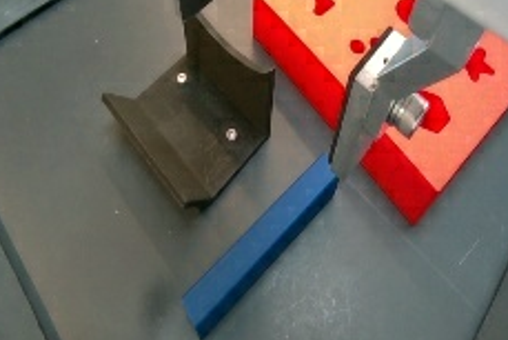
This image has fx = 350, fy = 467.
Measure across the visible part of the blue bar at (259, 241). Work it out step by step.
Real size ≈ 3.1 cm
Edges: (249, 232), (276, 258)
Size in the image = √((276 − 249)² + (258 − 232)²) = 37 px
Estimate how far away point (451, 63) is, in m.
0.09
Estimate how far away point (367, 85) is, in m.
0.10
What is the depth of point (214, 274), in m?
0.26
